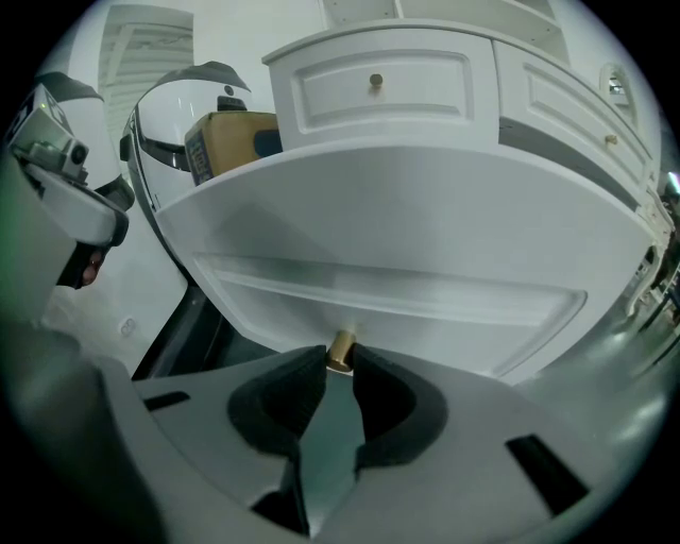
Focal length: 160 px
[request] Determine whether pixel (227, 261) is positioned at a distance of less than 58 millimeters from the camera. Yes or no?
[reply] no
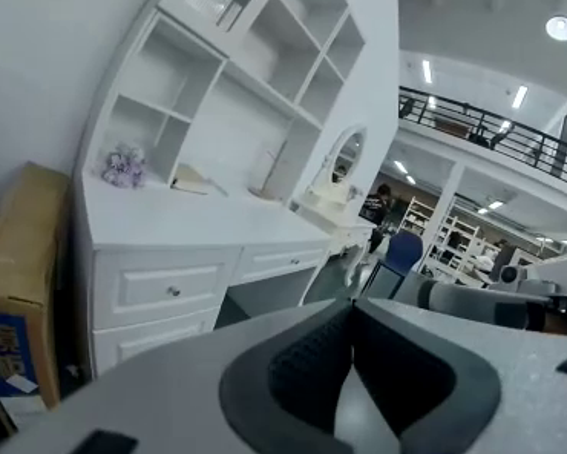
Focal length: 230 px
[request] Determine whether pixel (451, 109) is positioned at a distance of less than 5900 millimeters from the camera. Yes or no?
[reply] yes
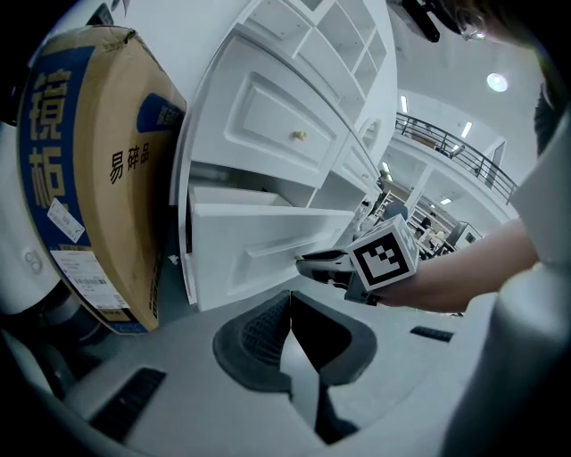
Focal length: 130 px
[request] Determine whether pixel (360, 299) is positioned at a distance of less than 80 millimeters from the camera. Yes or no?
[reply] no
